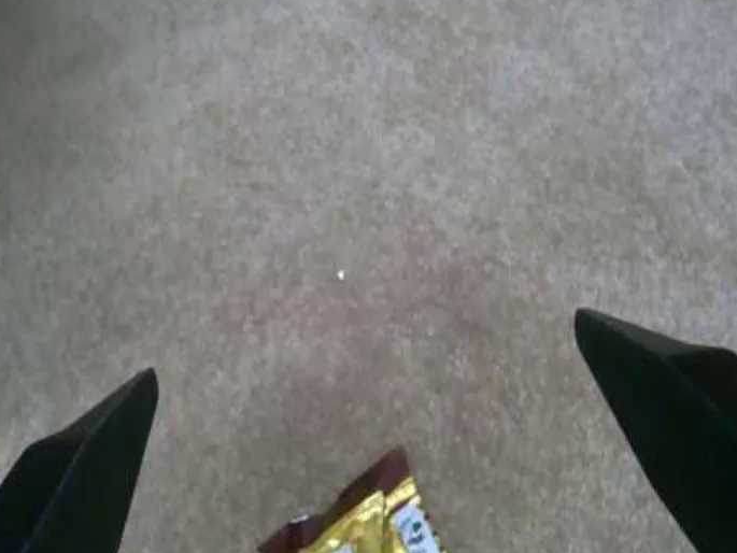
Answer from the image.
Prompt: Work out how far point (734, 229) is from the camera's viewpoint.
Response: approximately 295 mm

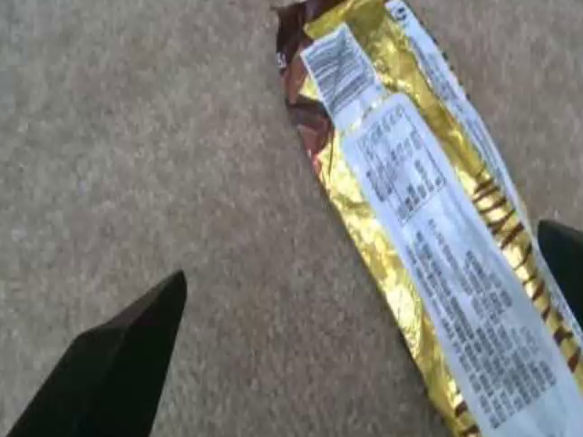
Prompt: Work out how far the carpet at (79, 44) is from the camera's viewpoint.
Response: approximately 209 mm

